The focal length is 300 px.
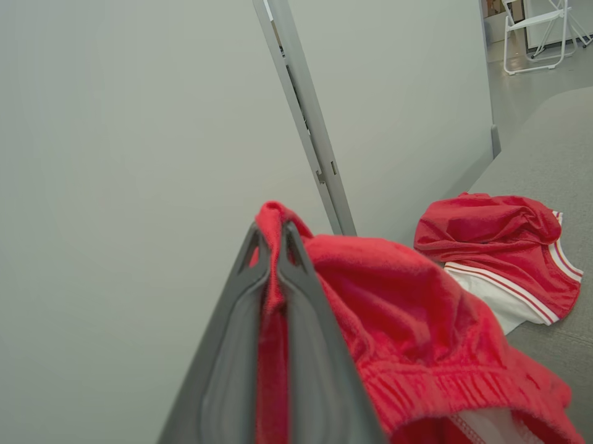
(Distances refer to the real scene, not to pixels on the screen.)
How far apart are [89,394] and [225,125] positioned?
56.3 centimetres

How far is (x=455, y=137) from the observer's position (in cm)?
111.6

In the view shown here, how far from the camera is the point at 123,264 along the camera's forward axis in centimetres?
49.2

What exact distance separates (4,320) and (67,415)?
0.208m

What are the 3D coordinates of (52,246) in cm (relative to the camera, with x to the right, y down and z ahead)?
(-37.9, 3.7, 41.9)

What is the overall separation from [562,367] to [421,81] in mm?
826

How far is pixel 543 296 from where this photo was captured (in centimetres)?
40.6

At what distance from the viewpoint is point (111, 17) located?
427 millimetres

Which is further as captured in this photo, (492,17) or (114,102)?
(492,17)

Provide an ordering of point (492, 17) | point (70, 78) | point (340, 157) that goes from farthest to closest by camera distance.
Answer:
point (492, 17) > point (340, 157) > point (70, 78)

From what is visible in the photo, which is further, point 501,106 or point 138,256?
point 501,106

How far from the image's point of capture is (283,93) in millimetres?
661

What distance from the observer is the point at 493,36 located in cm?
338.0

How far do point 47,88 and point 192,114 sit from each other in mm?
223

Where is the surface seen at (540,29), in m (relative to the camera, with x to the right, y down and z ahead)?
(2.064, -1.632, 2.657)

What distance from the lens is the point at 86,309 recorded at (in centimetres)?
46.1

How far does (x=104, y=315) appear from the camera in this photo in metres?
0.481

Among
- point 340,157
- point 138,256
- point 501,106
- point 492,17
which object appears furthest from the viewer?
point 492,17

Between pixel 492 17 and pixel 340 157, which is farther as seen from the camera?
pixel 492 17

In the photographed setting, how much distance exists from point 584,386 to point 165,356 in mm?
648

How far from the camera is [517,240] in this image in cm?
48.9

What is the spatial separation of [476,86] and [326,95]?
29.64 inches

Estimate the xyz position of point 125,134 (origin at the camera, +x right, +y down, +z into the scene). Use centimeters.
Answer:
(-28.1, -14.5, 46.7)
